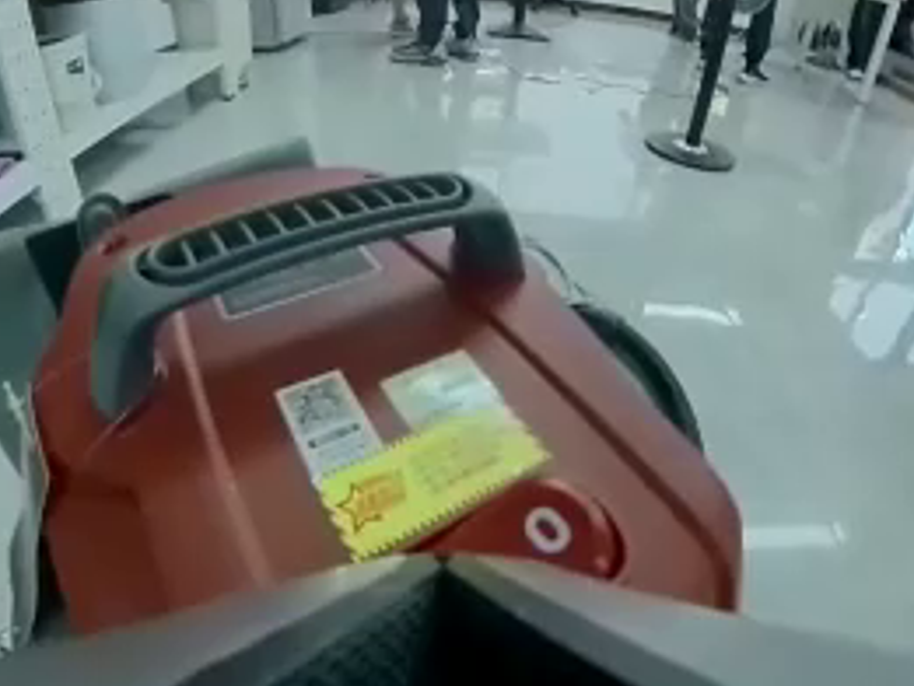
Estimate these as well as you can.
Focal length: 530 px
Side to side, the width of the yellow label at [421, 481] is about 2.2 cm.
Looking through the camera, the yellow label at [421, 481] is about 12.6 cm away.
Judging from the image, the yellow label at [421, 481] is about 5.4 cm long.
